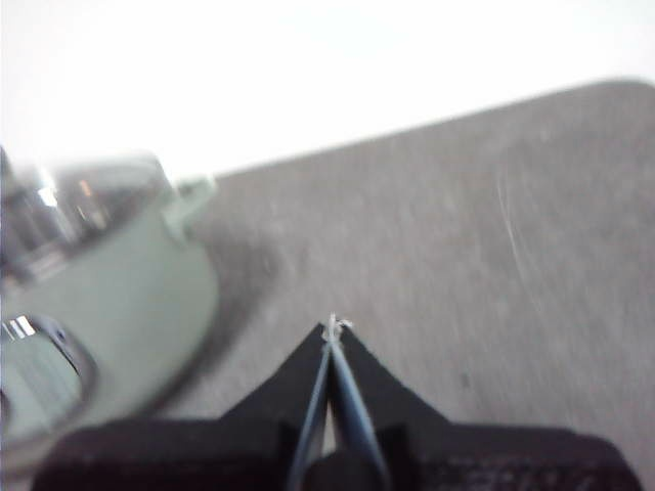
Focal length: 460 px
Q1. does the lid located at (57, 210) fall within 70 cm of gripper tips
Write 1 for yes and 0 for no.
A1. 1

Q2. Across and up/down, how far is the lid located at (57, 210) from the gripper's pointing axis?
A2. left 26.0 cm / down 5.5 cm

